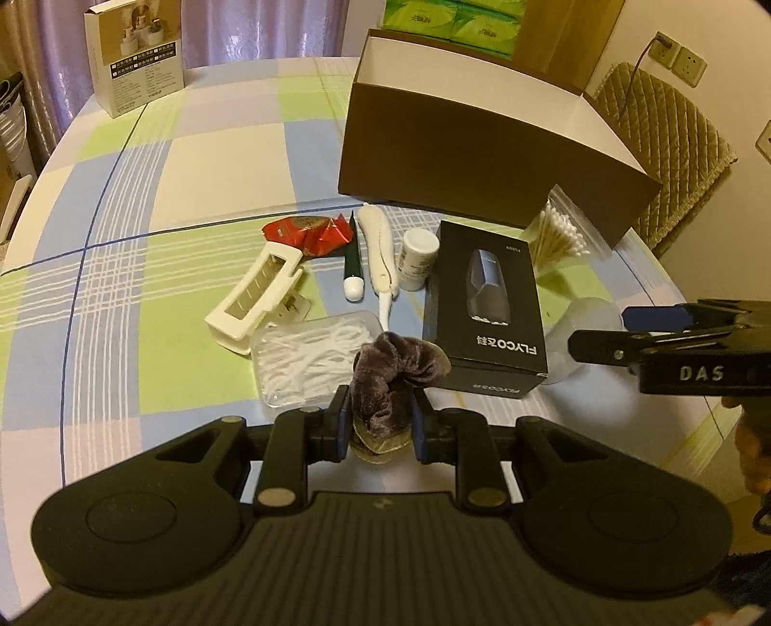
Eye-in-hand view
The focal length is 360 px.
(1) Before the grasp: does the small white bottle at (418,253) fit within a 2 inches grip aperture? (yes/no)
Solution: Yes.
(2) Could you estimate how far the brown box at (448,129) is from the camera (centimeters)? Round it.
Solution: 27 centimeters.
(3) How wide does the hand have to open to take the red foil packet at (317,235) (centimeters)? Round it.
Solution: 3 centimeters.
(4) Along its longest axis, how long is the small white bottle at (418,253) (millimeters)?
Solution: 51 millimeters.
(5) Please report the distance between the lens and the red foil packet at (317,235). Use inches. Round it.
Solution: 11 inches.
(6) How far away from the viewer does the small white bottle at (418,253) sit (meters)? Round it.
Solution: 0.25 meters.
